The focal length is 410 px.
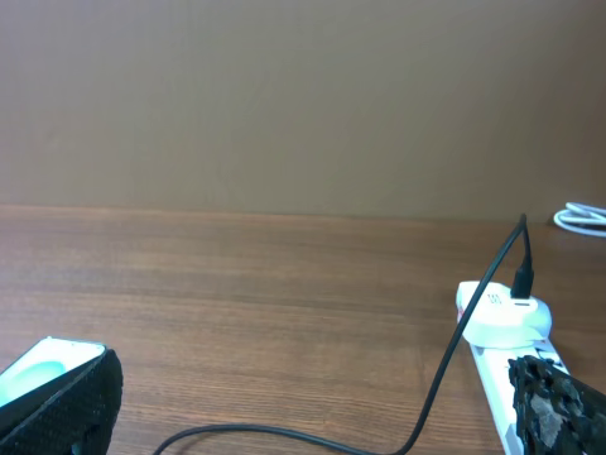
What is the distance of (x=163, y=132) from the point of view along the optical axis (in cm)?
62.0

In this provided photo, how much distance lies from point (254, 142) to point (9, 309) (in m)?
0.361

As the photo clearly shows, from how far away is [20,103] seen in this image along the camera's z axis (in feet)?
2.048

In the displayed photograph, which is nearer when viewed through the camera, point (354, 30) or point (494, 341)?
point (494, 341)

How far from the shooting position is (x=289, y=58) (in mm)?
554

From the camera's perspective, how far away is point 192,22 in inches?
21.53

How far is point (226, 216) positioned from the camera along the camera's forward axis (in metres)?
0.643

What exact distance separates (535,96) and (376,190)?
25.1cm

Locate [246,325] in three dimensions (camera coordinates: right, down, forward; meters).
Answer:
(-0.055, 0.096, 0.405)

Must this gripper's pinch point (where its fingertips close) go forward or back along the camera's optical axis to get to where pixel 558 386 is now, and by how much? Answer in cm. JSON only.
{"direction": "back", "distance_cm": 1.8}

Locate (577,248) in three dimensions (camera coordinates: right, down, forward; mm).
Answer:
(375, 28, 540)

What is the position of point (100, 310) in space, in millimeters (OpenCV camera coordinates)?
(-210, 86, 431)

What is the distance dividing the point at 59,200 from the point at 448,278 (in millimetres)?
622

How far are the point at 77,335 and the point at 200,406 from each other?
0.527ft

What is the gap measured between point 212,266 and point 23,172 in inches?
15.88

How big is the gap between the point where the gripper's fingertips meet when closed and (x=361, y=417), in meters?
0.240

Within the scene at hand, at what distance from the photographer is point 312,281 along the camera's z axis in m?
0.474

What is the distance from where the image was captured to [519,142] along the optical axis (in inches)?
22.42

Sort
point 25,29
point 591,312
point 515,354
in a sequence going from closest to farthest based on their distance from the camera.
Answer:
point 515,354 < point 591,312 < point 25,29

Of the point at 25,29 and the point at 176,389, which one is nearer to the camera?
the point at 176,389

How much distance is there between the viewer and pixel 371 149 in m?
0.597

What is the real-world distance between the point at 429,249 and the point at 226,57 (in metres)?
0.380

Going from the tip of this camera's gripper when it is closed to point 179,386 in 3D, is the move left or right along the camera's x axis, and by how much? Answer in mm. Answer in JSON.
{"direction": "left", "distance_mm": 103}

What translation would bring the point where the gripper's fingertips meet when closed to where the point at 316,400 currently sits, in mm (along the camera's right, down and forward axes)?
(7, 101, 226)

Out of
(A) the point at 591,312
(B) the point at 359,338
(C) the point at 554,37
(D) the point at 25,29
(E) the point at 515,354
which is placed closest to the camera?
(E) the point at 515,354

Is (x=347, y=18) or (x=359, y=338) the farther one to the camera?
(x=347, y=18)

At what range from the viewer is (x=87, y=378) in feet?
0.271
